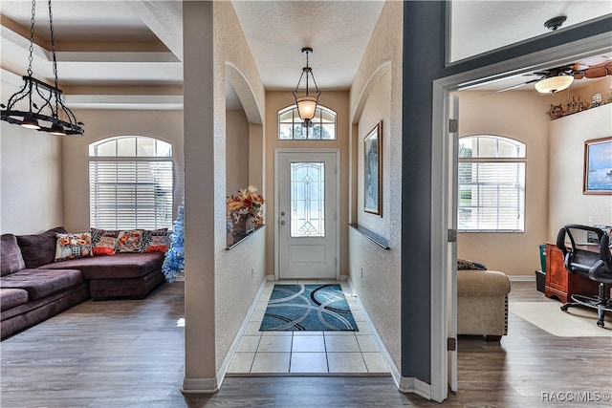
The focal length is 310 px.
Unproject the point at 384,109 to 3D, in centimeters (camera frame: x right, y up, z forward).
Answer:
(80, 96, 317)

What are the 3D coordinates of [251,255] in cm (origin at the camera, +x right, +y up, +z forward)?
(-68, -65, 395)

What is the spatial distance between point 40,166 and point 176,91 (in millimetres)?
2368

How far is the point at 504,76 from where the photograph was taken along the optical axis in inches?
76.4

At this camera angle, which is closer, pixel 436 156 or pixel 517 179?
pixel 436 156

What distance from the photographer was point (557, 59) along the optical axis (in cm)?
169

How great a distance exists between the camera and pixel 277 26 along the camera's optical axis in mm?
3172

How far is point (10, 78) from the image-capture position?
4.01 meters

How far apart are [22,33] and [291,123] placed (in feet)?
11.4

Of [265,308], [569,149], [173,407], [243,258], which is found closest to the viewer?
[173,407]

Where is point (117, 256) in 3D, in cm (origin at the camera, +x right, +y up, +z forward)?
(-285, -79, 473)

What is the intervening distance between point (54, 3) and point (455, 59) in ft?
11.9

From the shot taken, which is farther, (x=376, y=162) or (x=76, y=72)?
(x=76, y=72)

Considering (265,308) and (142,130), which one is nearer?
(265,308)

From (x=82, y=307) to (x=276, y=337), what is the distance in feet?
8.94

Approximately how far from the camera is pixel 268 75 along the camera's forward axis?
14.9 ft

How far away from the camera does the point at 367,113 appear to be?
4.18m

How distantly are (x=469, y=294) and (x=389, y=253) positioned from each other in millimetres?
1027

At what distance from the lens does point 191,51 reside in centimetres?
222

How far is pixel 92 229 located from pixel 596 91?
8100 millimetres

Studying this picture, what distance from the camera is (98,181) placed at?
5.37 m

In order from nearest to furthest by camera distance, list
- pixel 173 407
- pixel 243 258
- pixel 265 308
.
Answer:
pixel 173 407, pixel 243 258, pixel 265 308

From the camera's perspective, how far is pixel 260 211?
13.9 ft
